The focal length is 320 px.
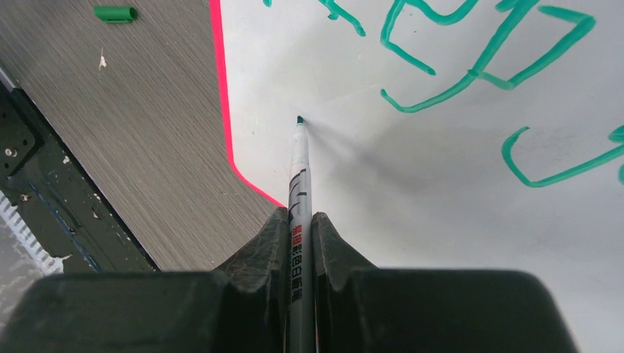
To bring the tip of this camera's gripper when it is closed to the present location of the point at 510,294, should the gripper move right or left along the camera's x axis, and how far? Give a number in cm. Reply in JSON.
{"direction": "right", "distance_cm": 2.4}

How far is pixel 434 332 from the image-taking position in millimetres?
31

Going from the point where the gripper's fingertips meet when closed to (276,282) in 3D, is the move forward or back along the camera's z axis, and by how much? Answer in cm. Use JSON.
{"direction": "back", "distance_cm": 7.0}

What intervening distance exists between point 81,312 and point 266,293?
3.3 cm

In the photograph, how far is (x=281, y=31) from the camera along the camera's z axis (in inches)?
5.66

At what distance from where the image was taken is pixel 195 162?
0.316 meters

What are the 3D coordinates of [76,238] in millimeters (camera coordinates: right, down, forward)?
(-264, 66, 359)

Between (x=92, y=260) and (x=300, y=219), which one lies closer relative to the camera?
(x=300, y=219)

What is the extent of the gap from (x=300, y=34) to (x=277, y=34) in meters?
0.013

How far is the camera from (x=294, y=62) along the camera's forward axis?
15.2 centimetres

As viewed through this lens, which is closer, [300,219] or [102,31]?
[300,219]

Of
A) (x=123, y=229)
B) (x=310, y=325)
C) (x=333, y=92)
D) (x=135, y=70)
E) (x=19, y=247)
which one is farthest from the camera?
(x=19, y=247)

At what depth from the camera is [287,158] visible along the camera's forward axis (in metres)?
0.212

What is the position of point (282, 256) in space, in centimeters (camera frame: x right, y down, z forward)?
(-0.8, 2.3, 9.8)

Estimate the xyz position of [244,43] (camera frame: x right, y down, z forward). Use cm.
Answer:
(-3.2, -6.9, 16.1)

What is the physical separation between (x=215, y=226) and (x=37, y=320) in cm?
29.6

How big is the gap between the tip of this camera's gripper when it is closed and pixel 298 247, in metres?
0.033

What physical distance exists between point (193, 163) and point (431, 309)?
0.313 meters

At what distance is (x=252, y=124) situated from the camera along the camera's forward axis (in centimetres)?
20.9

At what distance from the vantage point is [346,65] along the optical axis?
0.461ft

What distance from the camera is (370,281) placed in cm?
3.6

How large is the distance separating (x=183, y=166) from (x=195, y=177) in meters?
0.017

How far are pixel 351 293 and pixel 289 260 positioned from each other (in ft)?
0.251

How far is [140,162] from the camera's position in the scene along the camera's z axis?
0.331 meters

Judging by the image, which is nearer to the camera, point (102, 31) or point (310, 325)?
point (310, 325)

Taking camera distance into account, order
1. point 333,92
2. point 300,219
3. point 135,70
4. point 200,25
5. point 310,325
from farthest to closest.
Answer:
point 135,70 → point 200,25 → point 333,92 → point 300,219 → point 310,325

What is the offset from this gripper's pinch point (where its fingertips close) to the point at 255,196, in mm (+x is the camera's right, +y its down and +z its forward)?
(-47, -2, 157)
